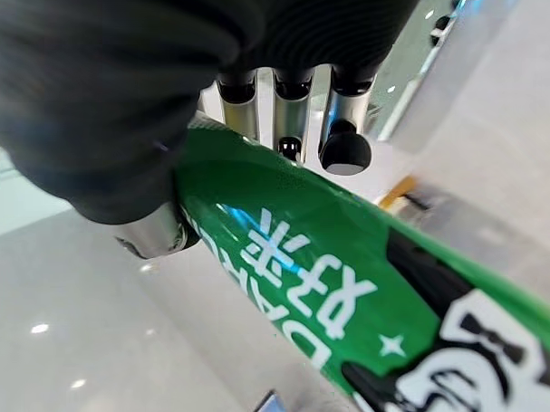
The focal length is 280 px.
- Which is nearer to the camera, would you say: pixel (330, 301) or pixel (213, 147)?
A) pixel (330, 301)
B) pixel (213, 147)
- A
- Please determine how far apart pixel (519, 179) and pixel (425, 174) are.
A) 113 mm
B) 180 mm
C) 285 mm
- A
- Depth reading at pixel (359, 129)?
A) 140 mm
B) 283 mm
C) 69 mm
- A
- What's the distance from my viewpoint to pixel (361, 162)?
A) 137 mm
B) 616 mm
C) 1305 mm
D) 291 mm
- A
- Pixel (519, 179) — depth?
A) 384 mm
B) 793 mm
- A
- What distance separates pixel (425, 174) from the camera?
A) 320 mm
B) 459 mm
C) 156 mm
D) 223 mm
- B
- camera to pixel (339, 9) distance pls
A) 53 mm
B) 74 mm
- B
